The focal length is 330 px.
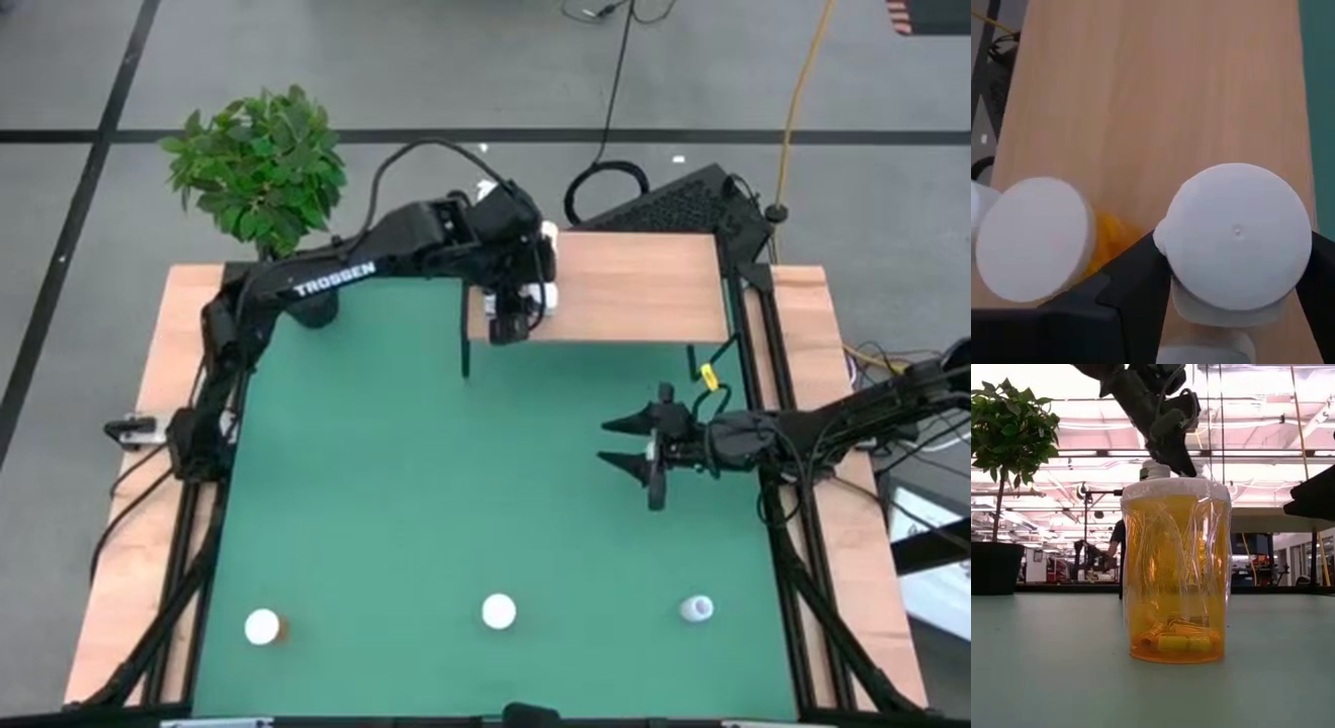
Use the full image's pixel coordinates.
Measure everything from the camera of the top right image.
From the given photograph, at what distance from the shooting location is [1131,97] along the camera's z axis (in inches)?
8.24

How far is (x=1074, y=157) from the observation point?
0.210 metres

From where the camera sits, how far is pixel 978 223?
133mm

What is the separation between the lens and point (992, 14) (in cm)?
173.8

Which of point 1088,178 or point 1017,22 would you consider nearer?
point 1088,178

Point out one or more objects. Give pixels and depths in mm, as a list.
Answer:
- white cap [1035,240]: 121 mm
- shelf [1158,91]: 204 mm

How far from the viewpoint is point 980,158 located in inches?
61.50

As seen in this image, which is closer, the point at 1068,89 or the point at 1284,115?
the point at 1284,115

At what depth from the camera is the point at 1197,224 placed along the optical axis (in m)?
0.088

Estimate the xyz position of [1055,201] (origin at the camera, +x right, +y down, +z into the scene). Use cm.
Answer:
(-3.4, 0.7, 12.4)

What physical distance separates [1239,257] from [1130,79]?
0.160 m

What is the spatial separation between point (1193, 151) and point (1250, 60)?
65 mm

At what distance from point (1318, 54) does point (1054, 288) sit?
35.2 cm

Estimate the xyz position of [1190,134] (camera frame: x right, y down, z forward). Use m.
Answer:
(0.022, -0.027, 0.188)

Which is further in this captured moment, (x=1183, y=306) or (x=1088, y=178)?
(x=1088, y=178)

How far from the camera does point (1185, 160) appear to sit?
0.184 m

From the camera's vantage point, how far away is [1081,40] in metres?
0.236

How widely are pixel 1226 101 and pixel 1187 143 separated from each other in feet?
0.109
